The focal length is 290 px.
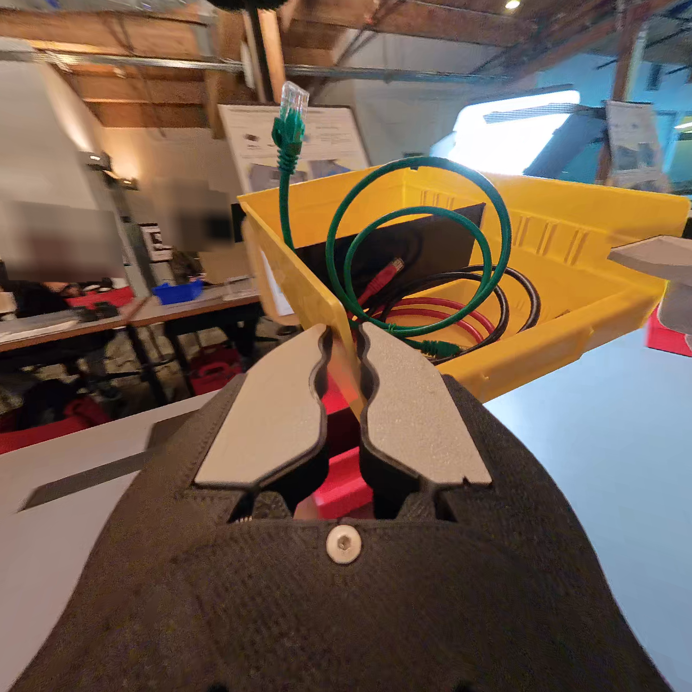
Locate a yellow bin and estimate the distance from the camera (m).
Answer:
[561,232], 0.217 m

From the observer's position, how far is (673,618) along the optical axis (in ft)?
0.75

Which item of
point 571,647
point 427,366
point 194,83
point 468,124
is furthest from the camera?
point 194,83

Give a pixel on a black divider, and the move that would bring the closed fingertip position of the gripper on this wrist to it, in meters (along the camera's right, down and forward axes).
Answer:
(430, 239), offset (0.076, -0.085, 0.114)

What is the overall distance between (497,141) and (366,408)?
2.522ft

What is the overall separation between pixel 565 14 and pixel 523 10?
58.0 centimetres

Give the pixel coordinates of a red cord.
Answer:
(382, 277)

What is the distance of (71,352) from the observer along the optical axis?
1414 mm

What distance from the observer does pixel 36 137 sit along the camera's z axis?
313.7 cm

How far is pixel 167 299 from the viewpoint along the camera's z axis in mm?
1733

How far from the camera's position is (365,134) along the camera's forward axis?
15.100ft

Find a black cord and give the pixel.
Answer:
(535, 299)

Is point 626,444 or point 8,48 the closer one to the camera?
point 626,444

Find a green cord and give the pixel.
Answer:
(288, 138)

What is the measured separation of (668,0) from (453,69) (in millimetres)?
2405

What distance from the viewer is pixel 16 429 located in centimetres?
158.7

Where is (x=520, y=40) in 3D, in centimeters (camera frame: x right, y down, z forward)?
(267.3, -466.1, 443.5)

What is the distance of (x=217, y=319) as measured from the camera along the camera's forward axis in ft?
5.54

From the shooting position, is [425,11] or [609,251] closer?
[609,251]

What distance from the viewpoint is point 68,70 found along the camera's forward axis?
3.96 meters

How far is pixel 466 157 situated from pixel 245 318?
1.41 metres

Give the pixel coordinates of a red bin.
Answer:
[337, 483]

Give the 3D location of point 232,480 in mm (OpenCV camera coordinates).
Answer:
(-25, 30, 64)
